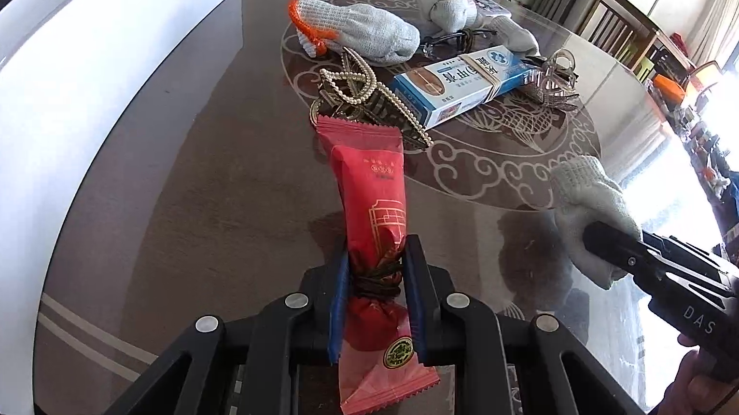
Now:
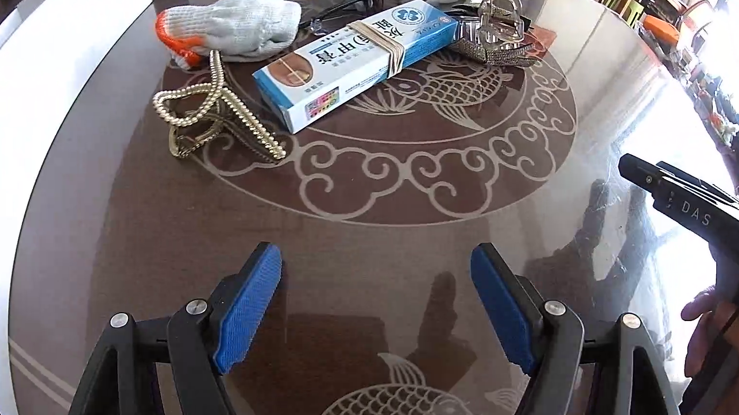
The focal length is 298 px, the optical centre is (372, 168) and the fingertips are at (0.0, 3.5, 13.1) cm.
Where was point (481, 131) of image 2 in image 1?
[542, 153]
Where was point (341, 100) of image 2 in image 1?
[456, 113]
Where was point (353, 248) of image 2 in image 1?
[476, 221]
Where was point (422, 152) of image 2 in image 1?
[509, 161]
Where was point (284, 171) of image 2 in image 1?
[416, 158]
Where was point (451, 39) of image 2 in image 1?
[523, 81]
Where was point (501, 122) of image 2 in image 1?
[554, 149]
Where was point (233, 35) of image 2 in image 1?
[369, 39]
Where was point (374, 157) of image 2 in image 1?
[481, 159]
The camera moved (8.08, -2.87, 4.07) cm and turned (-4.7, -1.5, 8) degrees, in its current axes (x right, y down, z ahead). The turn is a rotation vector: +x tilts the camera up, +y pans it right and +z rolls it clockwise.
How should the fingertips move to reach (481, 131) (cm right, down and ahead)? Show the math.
Same point in image 1: (542, 153)
Lens distortion: too large to triangulate
Estimated depth ≈ 18.4 cm
Right of the camera ≈ 7.1 cm
Down from the camera ≈ -2.5 cm
From the fingertips = (right, down, depth) - fingertips = (7.1, -2.5, 18.4) - (0.0, 3.5, 13.1) = (7.1, -6.0, 5.3) cm
Between the fingers? no
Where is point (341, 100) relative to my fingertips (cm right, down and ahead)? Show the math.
Same point in image 1: (456, 113)
Lens distortion: small
Without the rotation = (456, 113) rotated by (4.7, 1.5, -8) degrees = (456, 75)
Disparity in x = 456 - 341 = 115 px
Pixels from centre = 456 - 372 = 84 px
Depth = (focal length · move right - pixels from centre · move ahead) / disparity = (298 · 8.08 - 84 · 4.07) / 115 = (2407.84 - 341.88) / 115 = 2065.96 / 115 = 18.0 cm
Right of the camera = (x - centre x) · depth / focal length = (341 - 372) · 18.0 / 298 = -1.9 cm
Down from the camera = (y - centre y) · depth / focal length = (100 - 168) · 18.0 / 298 = -4.1 cm
From the fingertips = (right, down, depth) - fingertips = (-1.9, -4.1, 18.0) - (0.0, 3.5, 13.1) = (-1.9, -7.6, 4.9) cm
Between the fingers? no
